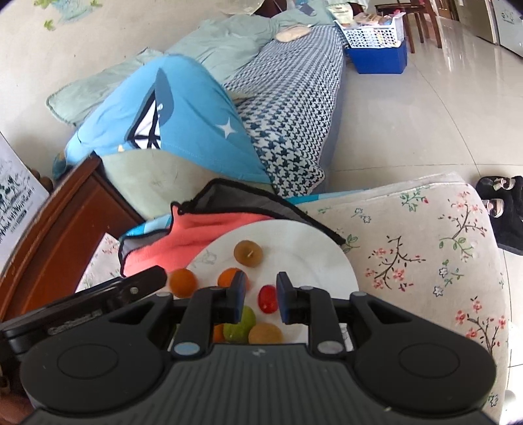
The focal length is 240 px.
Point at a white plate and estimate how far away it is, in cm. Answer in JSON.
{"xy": [311, 242], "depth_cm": 22.5}
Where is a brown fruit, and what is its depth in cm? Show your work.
Location: (248, 252)
Opposite edges: (233, 249), (263, 258)
Size in the image = sqrt((263 - 233)**2 + (258 - 249)**2) = 31 px
True size ~ 3.0 cm
Depth = focal length * true size / size in the image = 240 * 3.0 / 31 = 23.2 cm
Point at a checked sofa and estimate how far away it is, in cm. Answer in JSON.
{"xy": [294, 114], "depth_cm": 49.4}
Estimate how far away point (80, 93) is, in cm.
55.1
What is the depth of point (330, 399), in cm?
3.8
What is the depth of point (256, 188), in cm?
33.2
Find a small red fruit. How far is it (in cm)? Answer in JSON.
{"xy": [268, 298], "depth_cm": 20.3}
